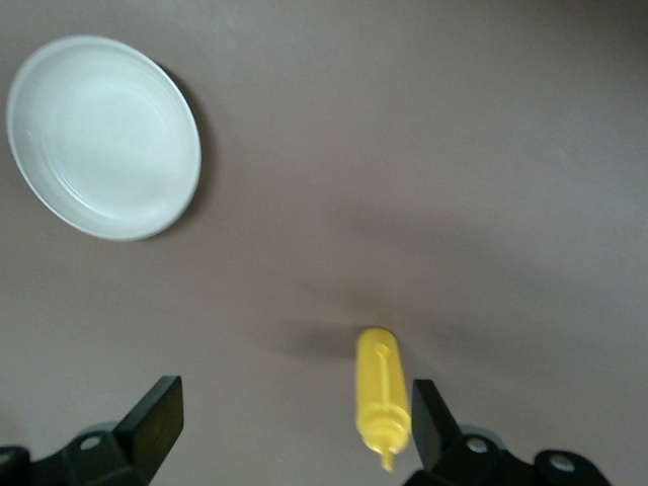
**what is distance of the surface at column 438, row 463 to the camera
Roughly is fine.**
The depth is 10 cm.

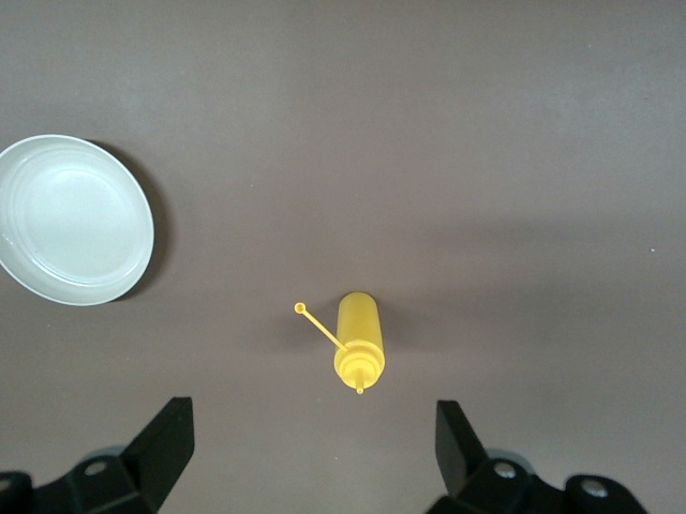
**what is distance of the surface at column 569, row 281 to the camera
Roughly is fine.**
The depth is 51 cm.

